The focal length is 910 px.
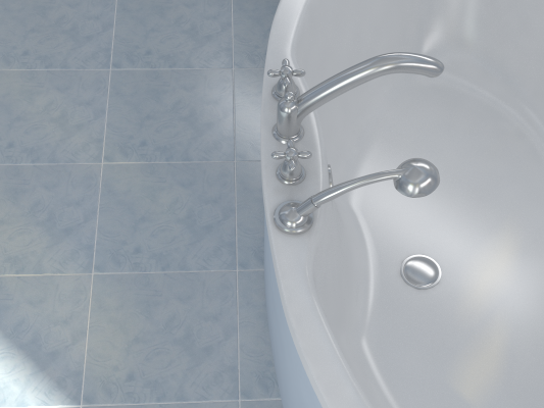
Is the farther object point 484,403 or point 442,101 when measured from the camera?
point 442,101

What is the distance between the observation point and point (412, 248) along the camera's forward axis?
2137 millimetres

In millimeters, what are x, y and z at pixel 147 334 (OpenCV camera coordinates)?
(-276, 290, 2014)

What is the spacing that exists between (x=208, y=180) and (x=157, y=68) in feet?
1.37

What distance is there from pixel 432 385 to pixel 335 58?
823 millimetres

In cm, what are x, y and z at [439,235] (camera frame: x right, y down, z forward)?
(40, 7, 216)

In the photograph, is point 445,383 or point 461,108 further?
point 461,108

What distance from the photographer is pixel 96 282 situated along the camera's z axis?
2.09m

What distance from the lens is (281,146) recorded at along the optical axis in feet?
5.78

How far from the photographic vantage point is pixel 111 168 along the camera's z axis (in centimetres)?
230

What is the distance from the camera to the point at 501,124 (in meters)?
2.39

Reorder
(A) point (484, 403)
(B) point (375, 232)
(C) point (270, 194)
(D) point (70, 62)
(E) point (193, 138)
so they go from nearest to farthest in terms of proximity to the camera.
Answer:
(C) point (270, 194) → (A) point (484, 403) → (B) point (375, 232) → (E) point (193, 138) → (D) point (70, 62)

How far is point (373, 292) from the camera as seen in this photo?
6.76ft

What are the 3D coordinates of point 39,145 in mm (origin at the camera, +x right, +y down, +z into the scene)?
(-590, -147, 2344)

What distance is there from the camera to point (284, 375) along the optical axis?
180cm

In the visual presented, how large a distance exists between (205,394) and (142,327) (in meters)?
0.22

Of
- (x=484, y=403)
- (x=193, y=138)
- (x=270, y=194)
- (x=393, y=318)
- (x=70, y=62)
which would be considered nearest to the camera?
(x=270, y=194)

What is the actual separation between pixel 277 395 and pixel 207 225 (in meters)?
0.48

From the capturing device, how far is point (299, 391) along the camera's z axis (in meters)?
1.66

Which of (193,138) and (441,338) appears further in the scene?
(193,138)

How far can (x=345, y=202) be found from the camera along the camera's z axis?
221 cm

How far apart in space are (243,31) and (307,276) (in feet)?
3.99

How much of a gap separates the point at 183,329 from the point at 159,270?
6.7 inches
